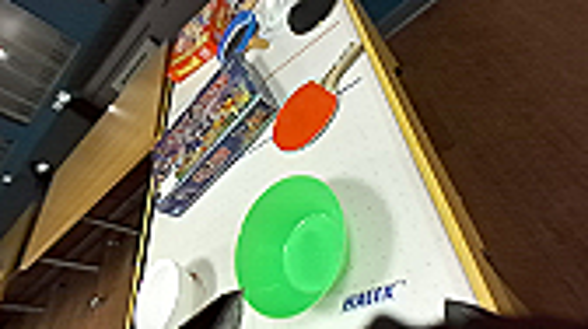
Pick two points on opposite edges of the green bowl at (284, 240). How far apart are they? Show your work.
Actual size ~ 16.5 cm
Opposite edges: (253, 209), (330, 286)
Size in pixels = sqrt((330 - 253)**2 + (286 - 209)**2) = 109 px
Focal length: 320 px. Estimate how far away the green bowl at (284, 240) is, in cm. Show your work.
Distance from the camera = focal length * actual size / size in pixels = 320 * 16.5 / 109 = 48.4 cm
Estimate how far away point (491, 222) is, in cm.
103.2
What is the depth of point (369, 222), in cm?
44.8
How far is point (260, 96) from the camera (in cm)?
66.8
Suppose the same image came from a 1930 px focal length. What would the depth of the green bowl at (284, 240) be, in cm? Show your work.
Distance from the camera = focal length * actual size / size in pixels = 1930 * 16.5 / 109 = 292.2 cm
